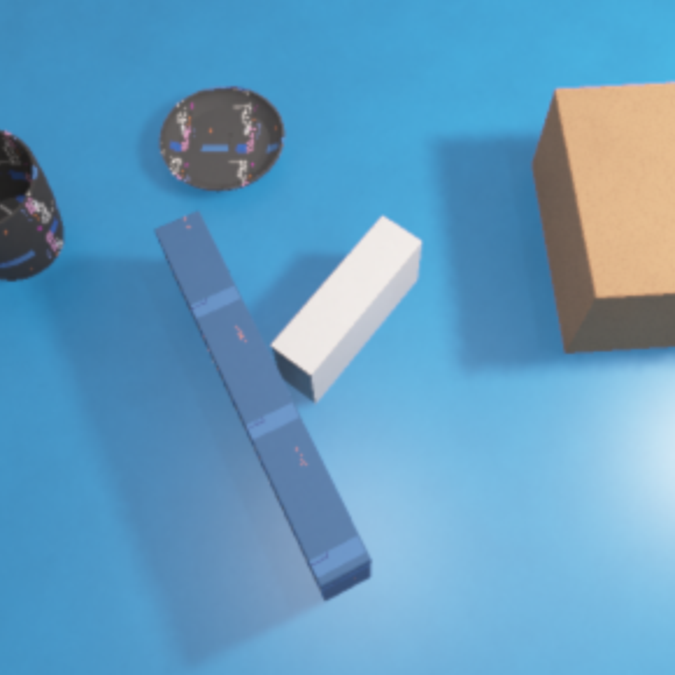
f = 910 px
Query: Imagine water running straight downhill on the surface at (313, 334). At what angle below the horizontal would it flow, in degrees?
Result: 0
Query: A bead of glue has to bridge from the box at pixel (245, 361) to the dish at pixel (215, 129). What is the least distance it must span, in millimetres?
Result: 50
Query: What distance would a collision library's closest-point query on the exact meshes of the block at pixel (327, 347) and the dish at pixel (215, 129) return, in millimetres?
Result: 107
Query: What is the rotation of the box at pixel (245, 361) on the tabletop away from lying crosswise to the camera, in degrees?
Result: 64
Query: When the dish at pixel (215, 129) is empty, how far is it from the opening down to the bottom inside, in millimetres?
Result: 12
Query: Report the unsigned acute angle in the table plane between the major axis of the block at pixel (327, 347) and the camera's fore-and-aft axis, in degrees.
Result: 42
